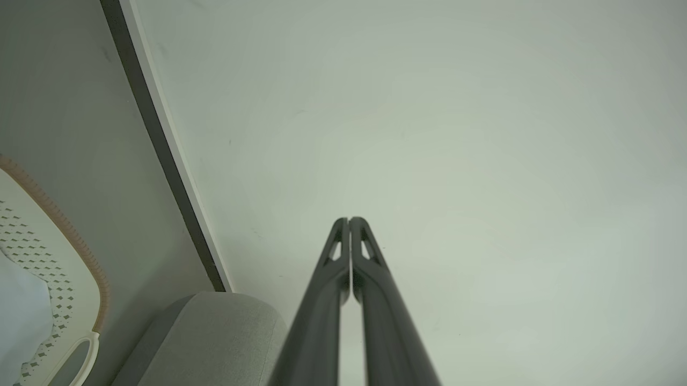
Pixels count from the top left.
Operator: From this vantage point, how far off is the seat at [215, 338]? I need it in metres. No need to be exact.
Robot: roughly 0.57 m
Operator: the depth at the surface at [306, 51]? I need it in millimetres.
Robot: roughly 528 mm
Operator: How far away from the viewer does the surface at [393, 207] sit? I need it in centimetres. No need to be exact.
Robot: roughly 73 cm
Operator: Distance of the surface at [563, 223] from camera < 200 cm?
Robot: yes
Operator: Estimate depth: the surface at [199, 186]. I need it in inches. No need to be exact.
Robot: roughly 28 in
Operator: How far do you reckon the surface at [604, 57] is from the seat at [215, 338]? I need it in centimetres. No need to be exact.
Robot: roughly 102 cm
